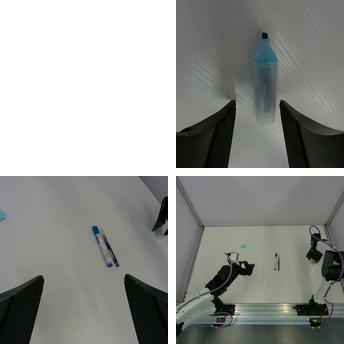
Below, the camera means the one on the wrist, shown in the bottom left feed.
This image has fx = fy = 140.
### How far back from the lens is the pale highlighter located at 160,234? Use mm. Number only.
554

### Between the surface at 45,214 and the pale highlighter located at 160,234, what's the distance? Use mm. Number only.
449

### I'd like to know the distance between the surface at 166,259 and the surface at 99,278. Use mm. Number only.
300

### How far does the camera sit from the surface at 99,278? Use mm. Number only.
376

### What's the z-distance of the surface at 146,229 from the camera? Use mm. Number only.
549

### Looking at this photo, what's the depth of the surface at 114,324? Use mm. Number only.
333

### How far into the scene is the surface at 45,214, counting from the camera? Use mm. Number only.
417

